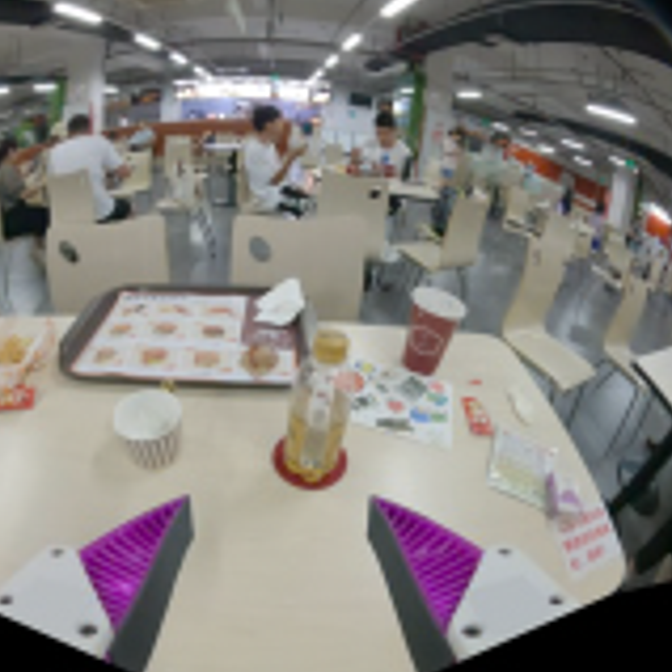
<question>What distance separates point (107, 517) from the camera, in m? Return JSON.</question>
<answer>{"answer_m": 0.299}</answer>
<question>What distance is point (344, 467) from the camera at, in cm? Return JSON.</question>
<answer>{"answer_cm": 42.2}</answer>
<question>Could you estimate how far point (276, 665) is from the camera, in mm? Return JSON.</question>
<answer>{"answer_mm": 215}</answer>
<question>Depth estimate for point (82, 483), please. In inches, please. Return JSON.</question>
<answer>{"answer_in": 12.7}</answer>
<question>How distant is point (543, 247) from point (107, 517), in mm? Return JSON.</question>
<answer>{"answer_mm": 1639}</answer>
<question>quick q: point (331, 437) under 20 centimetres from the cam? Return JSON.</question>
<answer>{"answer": false}</answer>
